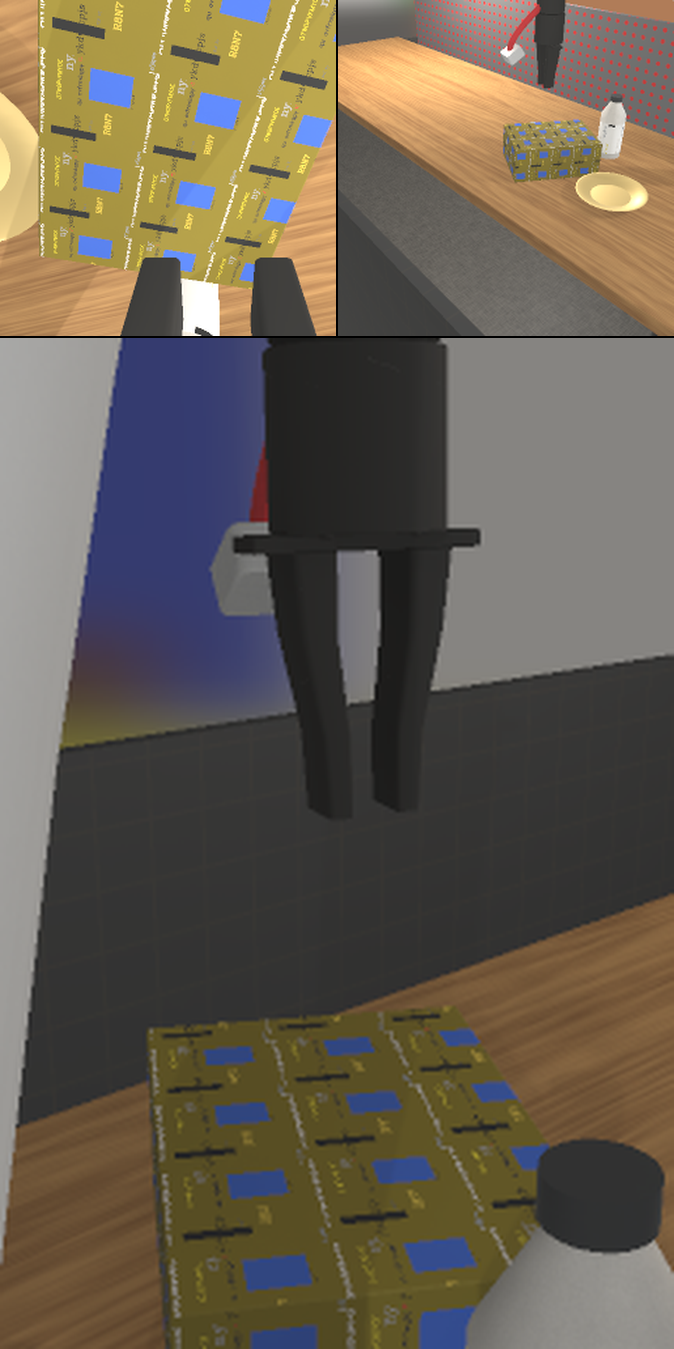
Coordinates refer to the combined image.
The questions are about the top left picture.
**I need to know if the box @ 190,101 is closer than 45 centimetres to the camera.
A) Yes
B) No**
A

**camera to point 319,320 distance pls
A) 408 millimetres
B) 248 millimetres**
A

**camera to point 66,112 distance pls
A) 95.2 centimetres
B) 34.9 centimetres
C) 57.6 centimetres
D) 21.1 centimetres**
D

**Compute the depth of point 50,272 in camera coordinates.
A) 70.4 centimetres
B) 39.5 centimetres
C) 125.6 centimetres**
B

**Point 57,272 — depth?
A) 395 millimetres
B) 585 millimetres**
A

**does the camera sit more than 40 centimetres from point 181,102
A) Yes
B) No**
B

